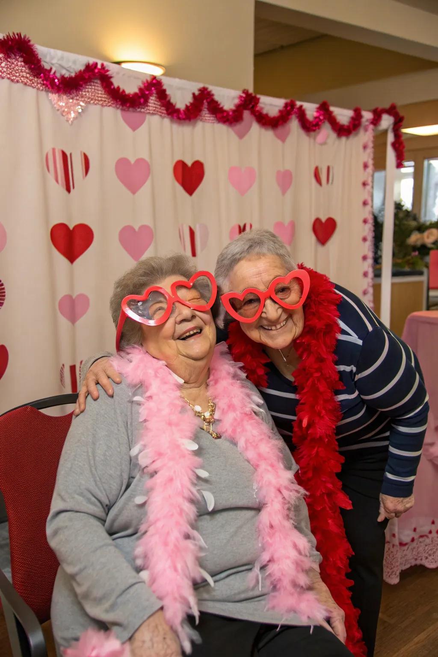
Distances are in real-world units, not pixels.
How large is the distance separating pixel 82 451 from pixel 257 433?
48cm

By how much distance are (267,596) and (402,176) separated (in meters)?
7.54

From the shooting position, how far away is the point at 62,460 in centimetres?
135

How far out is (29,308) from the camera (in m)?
2.29

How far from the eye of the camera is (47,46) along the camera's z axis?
9.35ft

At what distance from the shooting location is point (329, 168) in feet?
10.8

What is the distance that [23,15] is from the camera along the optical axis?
9.63ft

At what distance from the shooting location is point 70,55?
2273mm

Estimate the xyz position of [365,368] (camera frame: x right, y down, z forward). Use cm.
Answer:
(42, 11, 161)

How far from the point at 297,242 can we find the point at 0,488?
87.8 inches

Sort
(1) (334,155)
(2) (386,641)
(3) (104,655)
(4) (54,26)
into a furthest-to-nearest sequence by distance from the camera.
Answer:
1. (1) (334,155)
2. (4) (54,26)
3. (2) (386,641)
4. (3) (104,655)

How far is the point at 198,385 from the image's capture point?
1622 mm

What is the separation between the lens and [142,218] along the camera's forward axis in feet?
8.52

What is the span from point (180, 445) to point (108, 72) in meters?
1.71

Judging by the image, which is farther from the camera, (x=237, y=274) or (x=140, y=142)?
(x=140, y=142)

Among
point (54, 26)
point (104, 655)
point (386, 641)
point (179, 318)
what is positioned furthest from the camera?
point (54, 26)

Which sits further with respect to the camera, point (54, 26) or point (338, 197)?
point (338, 197)

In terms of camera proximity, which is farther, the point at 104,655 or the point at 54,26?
the point at 54,26

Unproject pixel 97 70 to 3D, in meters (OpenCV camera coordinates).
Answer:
(-0.50, -1.05, 2.32)

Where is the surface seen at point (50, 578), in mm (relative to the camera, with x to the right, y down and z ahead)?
(-449, 666, 1511)

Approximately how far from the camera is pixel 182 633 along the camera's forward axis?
122cm

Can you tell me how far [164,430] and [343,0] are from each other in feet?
11.3

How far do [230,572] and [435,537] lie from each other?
1.75 meters
